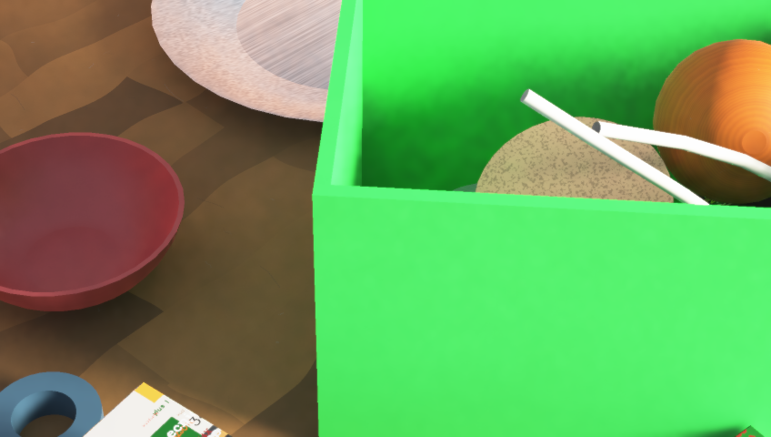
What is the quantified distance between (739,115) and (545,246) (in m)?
0.139

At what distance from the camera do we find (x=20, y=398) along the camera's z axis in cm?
70.0

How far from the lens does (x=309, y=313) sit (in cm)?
77.2

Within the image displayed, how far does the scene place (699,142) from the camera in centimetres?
65.6

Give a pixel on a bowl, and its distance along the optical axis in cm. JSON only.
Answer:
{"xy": [82, 218], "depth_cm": 81.8}

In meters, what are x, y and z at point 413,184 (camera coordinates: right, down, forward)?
(0.017, -0.021, 0.838)

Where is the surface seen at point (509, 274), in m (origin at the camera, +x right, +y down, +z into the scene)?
(0.055, 0.025, 0.614)

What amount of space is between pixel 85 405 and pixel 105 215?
155mm

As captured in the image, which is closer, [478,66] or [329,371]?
[329,371]

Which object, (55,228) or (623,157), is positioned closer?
(623,157)

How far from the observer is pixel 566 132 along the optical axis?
704 millimetres

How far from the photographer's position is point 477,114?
0.799 meters

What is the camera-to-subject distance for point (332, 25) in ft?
3.175

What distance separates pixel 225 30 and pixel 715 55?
15.20 inches

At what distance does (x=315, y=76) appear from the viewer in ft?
3.033

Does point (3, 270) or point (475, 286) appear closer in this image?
point (475, 286)

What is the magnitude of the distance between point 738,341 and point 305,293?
25.5 centimetres

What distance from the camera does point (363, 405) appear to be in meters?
0.681
